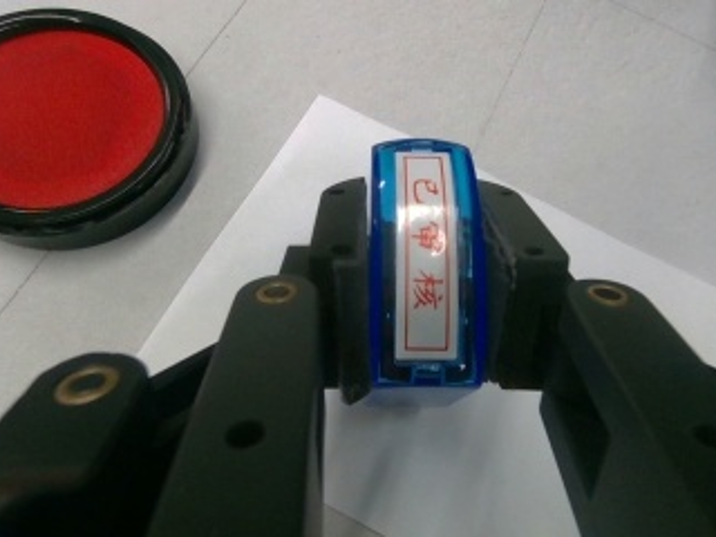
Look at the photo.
Would point [406, 191] be more than 20 centimetres from the camera in this shot? no
The blue stamp at pixel [428, 269] — depth? 8 centimetres
Does point [573, 63] sit beyond the 7 centimetres mark from the camera? yes
For the log: distance between the blue stamp at pixel [428, 269] and point [77, 330]? 10 centimetres
Please tell me the depth of point [354, 231] as seen from the camera. 9 centimetres
camera to point [361, 287] distance pls 8 centimetres
If I'm looking through this camera, how far away is point [327, 278]? 8 centimetres
